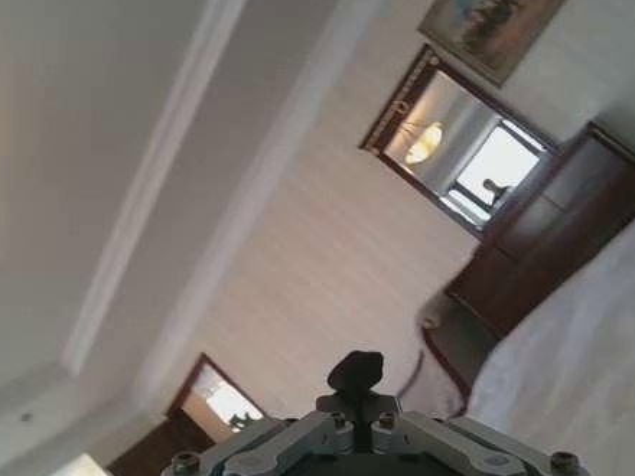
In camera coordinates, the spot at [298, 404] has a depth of 450 centimetres.
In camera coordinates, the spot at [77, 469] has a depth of 474 centimetres.
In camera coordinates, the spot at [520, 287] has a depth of 298 centimetres.
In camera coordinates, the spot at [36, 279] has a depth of 314 centimetres.
